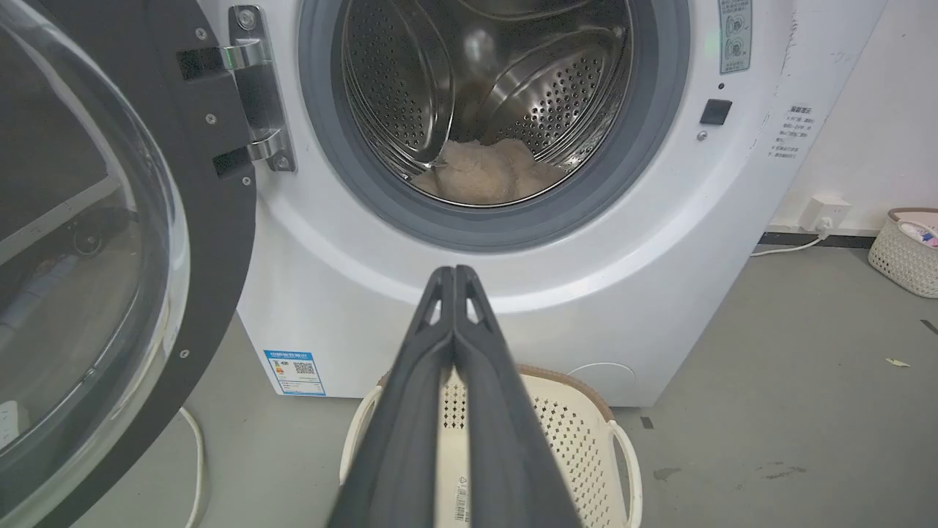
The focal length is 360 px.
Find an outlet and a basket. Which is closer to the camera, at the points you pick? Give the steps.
Outlet: at (825, 206), depth: about 91.4 cm
Basket: at (581, 427), depth: about 46.8 cm
Compare the depths: 46.8 < 91.4
Answer: basket
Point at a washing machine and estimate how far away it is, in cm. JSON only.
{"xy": [226, 130], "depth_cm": 27.9}
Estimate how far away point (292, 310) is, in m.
0.454
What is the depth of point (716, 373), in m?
0.661
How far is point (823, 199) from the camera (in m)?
0.929
